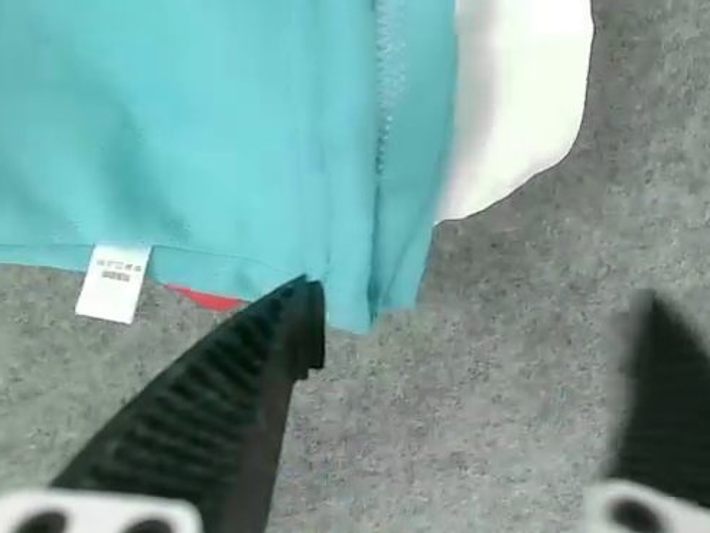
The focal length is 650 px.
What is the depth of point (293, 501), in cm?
25.6
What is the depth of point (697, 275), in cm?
23.8
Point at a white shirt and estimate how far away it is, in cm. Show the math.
Pixel: (520, 62)
Edge pixels: (458, 42), (589, 51)
Size in pixels = sqrt((589 - 458)^2 + (51 - 42)^2) = 131 px
True size ≈ 3.2 cm
Distance from the camera = focal length * true size / size in pixels = 650 * 3.2 / 131 = 15.9 cm
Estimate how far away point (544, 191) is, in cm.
22.6
